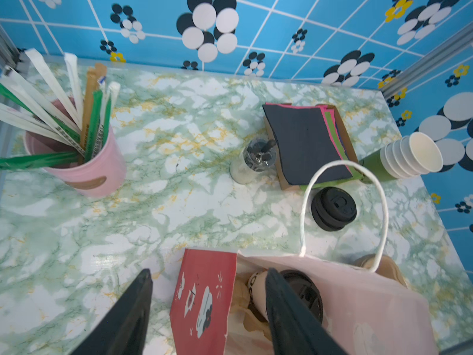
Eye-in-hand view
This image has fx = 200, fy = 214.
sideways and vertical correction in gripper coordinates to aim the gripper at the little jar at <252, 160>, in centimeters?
Shift 9.1 cm right and 7.7 cm down.
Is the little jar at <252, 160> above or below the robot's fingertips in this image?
The little jar at <252, 160> appears above the robot's fingertips in the image.
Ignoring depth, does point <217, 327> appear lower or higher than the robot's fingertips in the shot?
Point <217, 327> is lower in the shot.
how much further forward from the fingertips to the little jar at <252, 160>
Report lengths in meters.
Something like 0.283 m.
